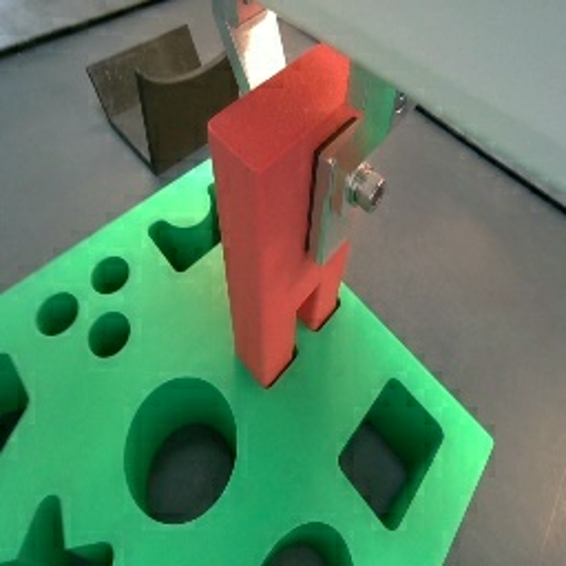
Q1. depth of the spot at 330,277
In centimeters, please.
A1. 17.3 centimeters.

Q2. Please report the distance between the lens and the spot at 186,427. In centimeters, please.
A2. 21.5 centimeters.

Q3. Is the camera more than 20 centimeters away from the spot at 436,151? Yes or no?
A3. Yes.

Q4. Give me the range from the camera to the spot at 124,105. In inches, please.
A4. 13.5 inches.

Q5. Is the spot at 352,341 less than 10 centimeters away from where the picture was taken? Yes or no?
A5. No.

